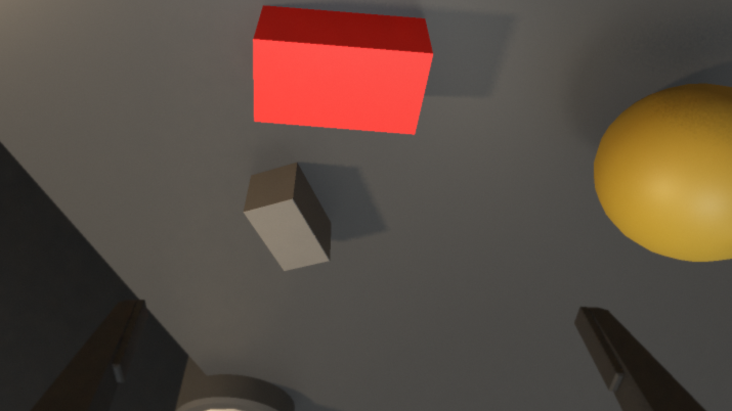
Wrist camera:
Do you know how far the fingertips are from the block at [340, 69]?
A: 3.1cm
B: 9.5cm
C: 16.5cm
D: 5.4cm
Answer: B
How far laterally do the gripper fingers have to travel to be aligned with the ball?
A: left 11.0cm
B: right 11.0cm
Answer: B
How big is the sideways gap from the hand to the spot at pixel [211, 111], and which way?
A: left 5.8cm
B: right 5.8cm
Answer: A
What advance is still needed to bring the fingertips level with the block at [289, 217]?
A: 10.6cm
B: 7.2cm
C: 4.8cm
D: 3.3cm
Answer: A
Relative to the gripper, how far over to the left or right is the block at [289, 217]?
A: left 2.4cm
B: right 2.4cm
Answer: A
